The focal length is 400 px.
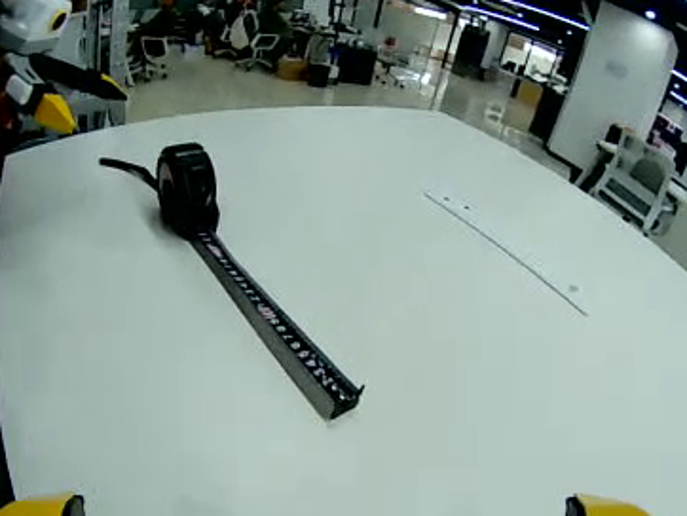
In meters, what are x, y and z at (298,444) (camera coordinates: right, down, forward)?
(-0.028, 0.122, 0.243)

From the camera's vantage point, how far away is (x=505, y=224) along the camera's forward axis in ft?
2.028

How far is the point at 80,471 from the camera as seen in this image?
0.184 meters

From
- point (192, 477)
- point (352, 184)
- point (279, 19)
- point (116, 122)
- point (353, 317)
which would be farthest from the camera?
point (279, 19)

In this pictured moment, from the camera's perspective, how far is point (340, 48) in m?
4.393

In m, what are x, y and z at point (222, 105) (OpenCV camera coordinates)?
(-1.027, -1.380, 3.279)

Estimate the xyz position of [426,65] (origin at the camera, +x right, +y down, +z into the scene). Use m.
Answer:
(1.279, -2.960, 5.573)

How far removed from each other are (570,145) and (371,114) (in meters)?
4.921

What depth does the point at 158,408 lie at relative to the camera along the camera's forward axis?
0.780 feet

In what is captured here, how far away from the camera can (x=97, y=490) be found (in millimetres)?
179

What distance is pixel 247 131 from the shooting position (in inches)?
27.90

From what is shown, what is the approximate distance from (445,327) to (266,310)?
0.171 m

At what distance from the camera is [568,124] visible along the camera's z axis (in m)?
4.669

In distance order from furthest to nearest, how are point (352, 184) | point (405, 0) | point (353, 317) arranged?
1. point (405, 0)
2. point (352, 184)
3. point (353, 317)

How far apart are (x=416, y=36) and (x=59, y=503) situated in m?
6.776

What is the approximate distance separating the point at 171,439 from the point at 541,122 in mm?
5992

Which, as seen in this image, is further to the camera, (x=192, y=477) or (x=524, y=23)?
(x=524, y=23)

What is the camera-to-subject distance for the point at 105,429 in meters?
0.213

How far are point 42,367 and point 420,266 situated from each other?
1.270 feet

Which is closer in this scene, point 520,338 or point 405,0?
point 520,338

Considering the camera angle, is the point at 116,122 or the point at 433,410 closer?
the point at 433,410

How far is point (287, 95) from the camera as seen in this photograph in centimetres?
382.3

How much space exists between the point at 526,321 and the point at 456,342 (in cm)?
11.5
